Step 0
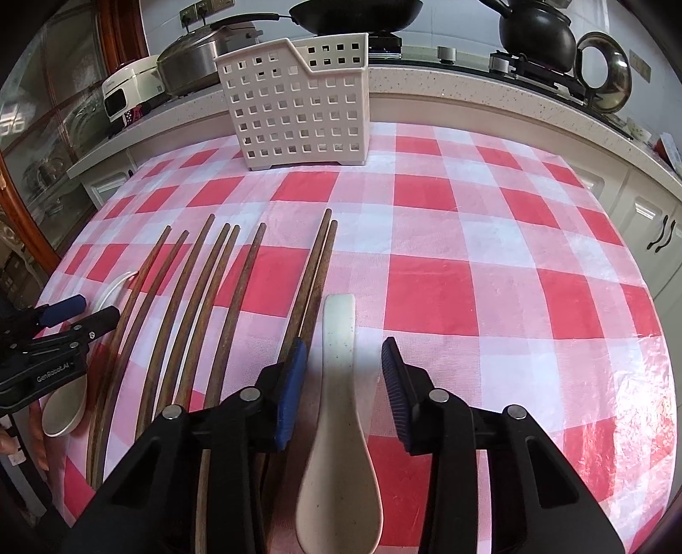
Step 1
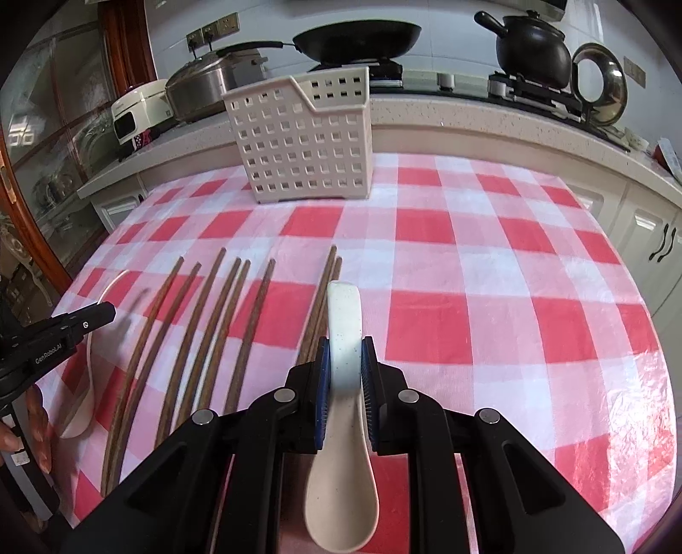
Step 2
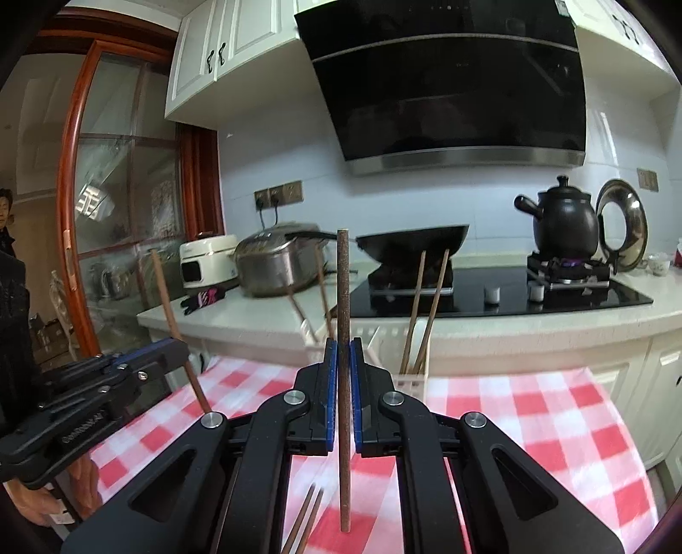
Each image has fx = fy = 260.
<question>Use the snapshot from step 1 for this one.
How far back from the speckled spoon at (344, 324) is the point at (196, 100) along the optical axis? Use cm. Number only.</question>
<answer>38.0</answer>
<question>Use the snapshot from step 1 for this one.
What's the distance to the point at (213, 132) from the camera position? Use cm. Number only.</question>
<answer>36.6</answer>
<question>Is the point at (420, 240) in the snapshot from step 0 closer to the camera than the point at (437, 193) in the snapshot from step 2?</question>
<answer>Yes.</answer>
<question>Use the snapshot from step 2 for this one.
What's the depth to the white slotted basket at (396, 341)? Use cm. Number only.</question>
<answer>35.3</answer>
